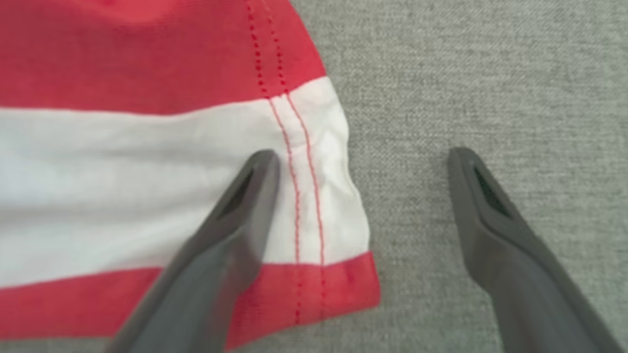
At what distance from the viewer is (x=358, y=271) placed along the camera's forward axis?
0.092 m

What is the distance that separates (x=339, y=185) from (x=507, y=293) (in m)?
0.040

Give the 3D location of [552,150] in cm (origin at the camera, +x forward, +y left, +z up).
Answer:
(9.9, -5.8, 0.6)

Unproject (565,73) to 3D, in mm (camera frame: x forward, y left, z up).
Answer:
(104, -66, 26)

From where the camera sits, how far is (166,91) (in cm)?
10.1

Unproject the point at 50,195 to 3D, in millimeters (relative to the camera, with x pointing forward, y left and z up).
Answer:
(95, 56, -4)

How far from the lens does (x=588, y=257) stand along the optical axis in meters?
0.093

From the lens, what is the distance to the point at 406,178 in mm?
97

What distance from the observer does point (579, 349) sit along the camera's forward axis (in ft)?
0.200

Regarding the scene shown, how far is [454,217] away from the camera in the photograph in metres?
0.095

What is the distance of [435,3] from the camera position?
0.356 ft

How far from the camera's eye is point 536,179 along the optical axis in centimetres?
9.7

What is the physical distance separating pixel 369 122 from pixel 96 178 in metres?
0.062

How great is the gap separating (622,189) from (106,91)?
0.124 meters

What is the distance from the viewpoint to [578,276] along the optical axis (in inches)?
3.64

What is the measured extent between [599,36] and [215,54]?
0.336ft

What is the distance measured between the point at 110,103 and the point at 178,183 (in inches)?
1.00
